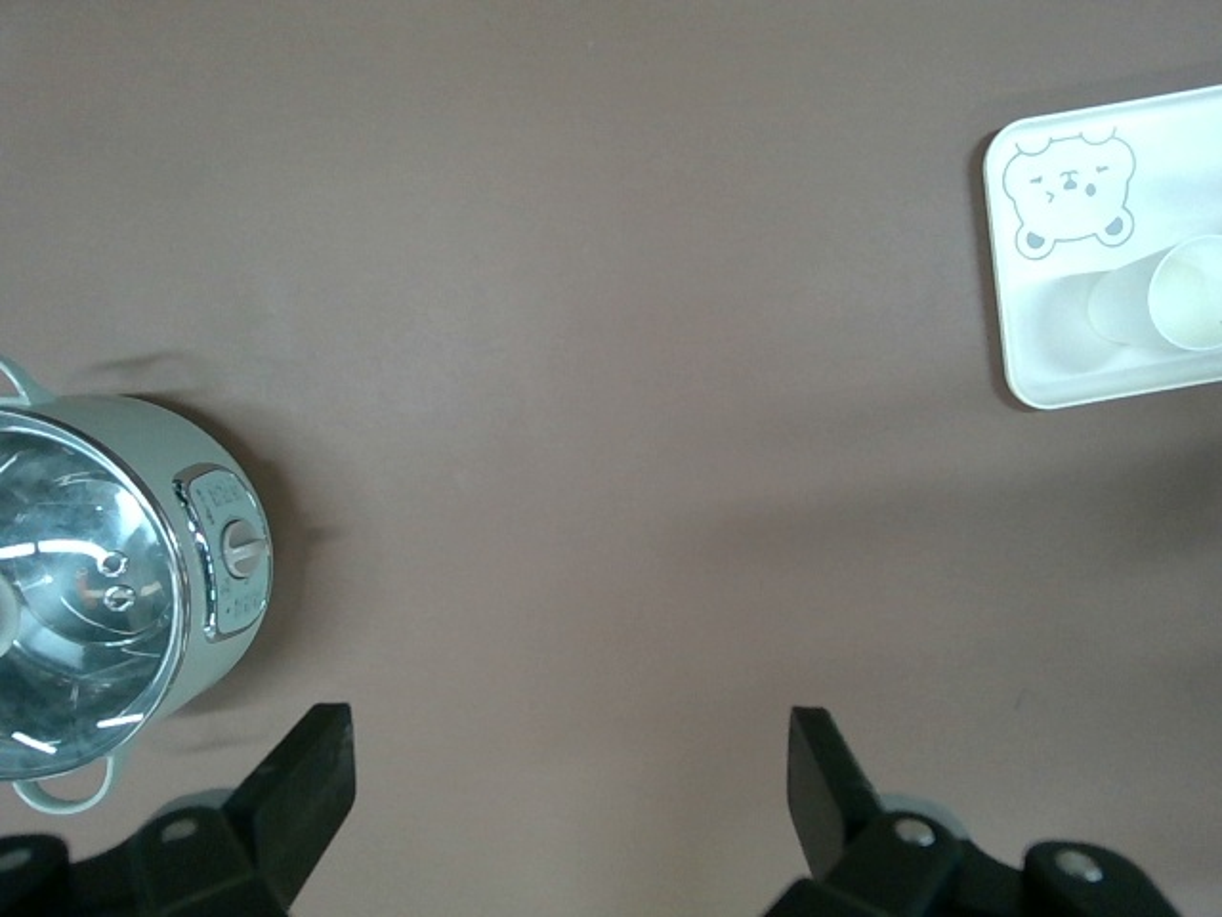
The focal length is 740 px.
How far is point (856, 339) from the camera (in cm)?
58.1
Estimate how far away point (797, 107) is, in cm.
56.2
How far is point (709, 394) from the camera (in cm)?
58.5
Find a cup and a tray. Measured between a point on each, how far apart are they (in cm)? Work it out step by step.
Cup: pixel (1159, 300), depth ≈ 49.3 cm
Tray: pixel (1093, 190), depth ≈ 56.7 cm
Gap in the image plane ≈ 10.2 cm
Depth gap = 56.7 - 49.3 = 7.4 cm
Distance = √(gap in the image plane² + depth gap²) = √(10.2² + 7.4²) = 12.6 cm
